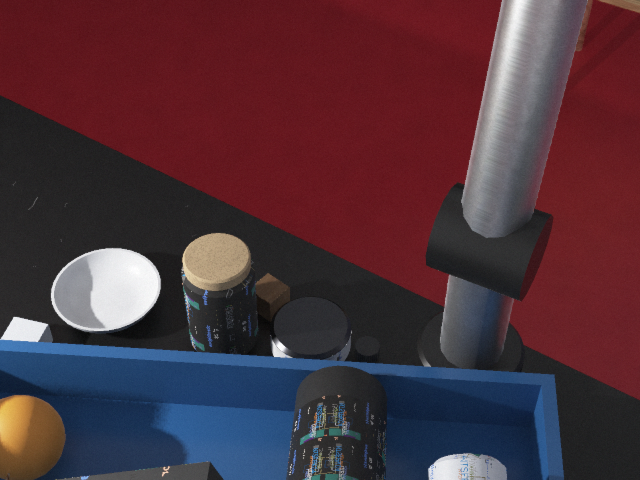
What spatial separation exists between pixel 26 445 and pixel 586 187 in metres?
1.939

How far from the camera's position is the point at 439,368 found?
1.012 m

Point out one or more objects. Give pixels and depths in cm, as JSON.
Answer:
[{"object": "jar", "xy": [220, 294], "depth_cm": 102.7}, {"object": "bowl", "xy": [106, 290], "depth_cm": 117.1}]

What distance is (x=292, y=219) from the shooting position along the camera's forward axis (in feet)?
8.363

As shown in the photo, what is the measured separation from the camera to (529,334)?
90.97 inches

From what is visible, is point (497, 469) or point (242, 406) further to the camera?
point (242, 406)

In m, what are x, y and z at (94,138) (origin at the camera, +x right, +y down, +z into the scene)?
(-0.587, -0.264, 2.748)

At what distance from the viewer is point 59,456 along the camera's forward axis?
0.993 metres

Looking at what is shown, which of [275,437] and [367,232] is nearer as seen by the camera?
[275,437]

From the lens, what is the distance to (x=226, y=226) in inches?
48.99

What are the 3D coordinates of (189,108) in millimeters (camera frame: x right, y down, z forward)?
(-350, -353, 2832)

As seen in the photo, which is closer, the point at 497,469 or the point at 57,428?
the point at 497,469

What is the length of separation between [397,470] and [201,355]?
0.720ft

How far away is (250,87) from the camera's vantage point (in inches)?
113.94

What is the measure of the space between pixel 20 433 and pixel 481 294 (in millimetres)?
439

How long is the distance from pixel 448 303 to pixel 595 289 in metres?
1.469

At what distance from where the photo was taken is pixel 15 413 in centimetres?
96.4

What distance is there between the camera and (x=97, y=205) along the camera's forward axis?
1.268 m
